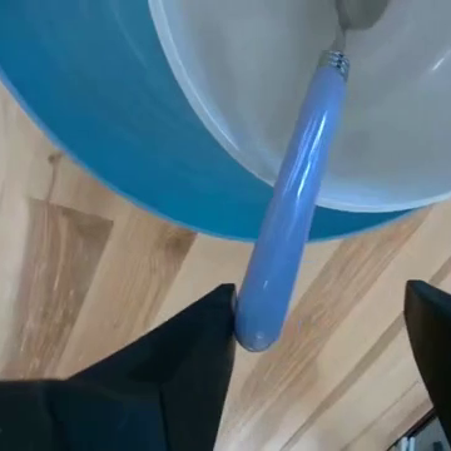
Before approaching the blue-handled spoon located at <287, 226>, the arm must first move 0.9 cm left and 2.4 cm up.
